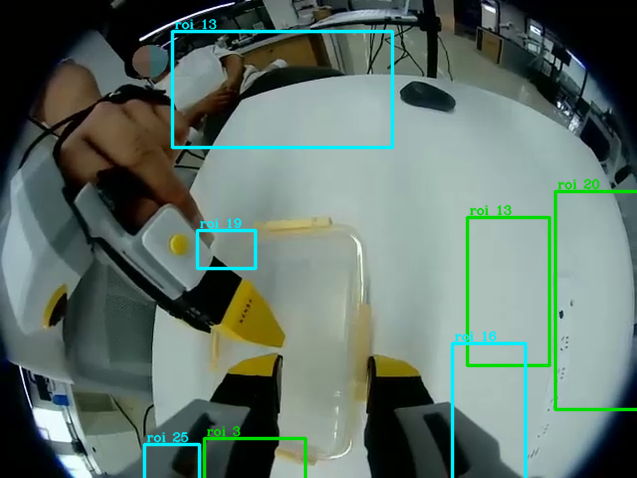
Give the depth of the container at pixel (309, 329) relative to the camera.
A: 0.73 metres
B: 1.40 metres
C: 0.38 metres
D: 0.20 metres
D
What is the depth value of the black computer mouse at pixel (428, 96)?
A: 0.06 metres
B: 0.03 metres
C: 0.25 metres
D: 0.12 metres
C
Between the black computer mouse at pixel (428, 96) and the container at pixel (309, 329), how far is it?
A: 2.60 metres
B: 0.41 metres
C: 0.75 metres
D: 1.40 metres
B
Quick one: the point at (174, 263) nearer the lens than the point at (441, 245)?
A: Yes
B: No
A
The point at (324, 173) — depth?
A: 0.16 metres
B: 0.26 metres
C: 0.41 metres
B
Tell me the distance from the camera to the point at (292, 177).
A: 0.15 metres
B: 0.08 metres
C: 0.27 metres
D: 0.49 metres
C
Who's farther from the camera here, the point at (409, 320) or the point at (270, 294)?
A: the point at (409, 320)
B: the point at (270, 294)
B
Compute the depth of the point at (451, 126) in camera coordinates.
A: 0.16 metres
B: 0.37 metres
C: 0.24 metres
C
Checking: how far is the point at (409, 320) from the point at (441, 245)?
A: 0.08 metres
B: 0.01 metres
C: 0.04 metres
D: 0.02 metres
A
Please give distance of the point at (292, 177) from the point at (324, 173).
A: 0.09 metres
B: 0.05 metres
B
